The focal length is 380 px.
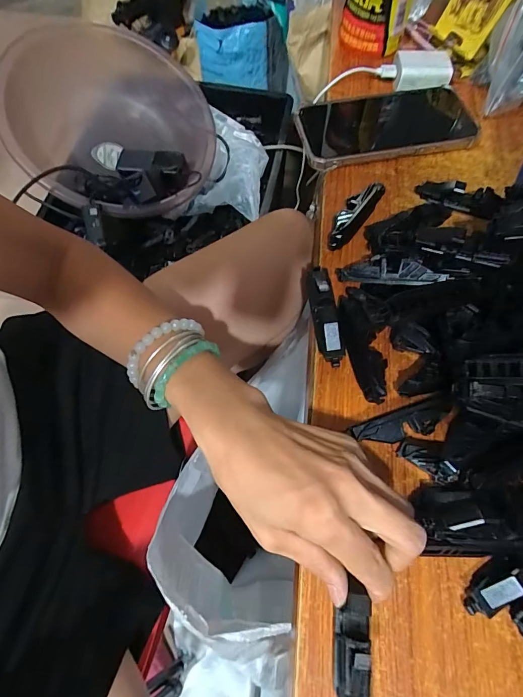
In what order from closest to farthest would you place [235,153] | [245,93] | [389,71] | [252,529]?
[252,529]
[389,71]
[235,153]
[245,93]

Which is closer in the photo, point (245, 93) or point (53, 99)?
point (53, 99)

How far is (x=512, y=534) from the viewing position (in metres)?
0.211

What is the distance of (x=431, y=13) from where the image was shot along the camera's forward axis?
469 millimetres

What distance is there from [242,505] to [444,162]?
359 mm

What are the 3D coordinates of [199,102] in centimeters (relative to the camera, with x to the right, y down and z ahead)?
(-13.4, -52.8, 81.7)

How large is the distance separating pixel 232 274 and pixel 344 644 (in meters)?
0.277

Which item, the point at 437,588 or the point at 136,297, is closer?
the point at 437,588

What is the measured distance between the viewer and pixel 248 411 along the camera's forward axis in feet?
0.735

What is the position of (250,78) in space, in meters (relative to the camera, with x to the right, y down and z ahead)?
(-0.026, -0.610, 0.859)

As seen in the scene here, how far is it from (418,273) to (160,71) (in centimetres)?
84.6

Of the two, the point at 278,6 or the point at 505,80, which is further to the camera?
the point at 278,6

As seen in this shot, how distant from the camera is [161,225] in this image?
0.756 metres

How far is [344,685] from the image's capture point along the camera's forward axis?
0.194 metres

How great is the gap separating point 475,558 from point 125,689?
303 millimetres

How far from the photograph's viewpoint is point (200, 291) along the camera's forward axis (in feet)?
1.148

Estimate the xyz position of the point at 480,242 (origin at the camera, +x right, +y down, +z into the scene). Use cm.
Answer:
(15.7, -7.6, 27.3)

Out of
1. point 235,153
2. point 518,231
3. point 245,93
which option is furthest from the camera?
point 245,93

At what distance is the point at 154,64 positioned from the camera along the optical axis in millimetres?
834

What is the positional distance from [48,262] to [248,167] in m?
0.586

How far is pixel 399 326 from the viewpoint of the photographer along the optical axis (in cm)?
27.9

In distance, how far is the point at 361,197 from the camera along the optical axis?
0.326m

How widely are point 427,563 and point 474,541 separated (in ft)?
0.105
